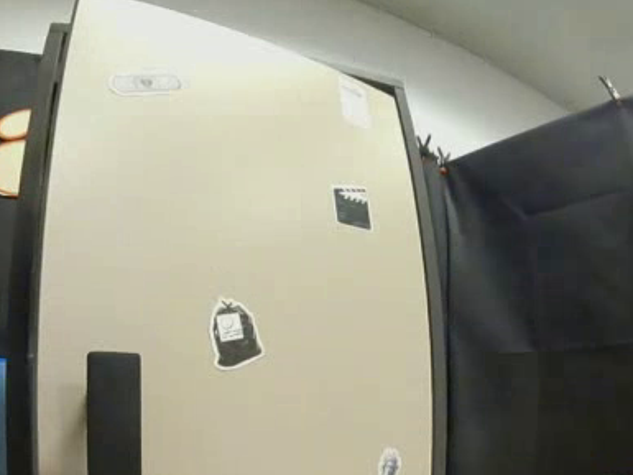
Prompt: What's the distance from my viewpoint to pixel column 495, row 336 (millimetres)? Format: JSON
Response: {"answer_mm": 1038}

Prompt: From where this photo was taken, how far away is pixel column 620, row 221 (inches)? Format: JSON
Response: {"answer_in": 38.6}

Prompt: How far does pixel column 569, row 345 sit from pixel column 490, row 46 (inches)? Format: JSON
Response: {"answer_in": 46.6}

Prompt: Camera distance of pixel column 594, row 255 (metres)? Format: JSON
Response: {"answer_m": 1.015}

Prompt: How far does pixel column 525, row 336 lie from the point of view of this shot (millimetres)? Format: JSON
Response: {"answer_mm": 1063}

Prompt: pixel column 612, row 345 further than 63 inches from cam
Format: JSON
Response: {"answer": false}

